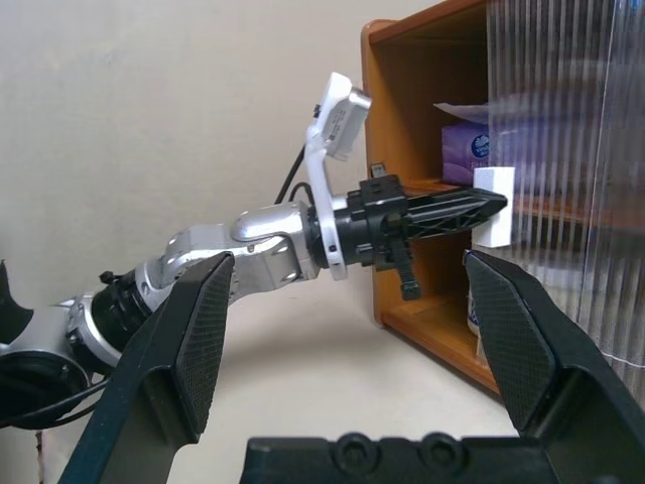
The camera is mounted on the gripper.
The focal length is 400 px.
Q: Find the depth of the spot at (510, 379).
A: ~8.2 cm.
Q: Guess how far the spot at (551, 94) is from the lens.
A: ~23.1 cm.
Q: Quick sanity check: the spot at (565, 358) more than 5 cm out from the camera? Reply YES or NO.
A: YES.
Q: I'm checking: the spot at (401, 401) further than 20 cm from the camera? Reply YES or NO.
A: YES.
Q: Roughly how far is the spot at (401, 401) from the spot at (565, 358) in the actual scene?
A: ~31.0 cm.
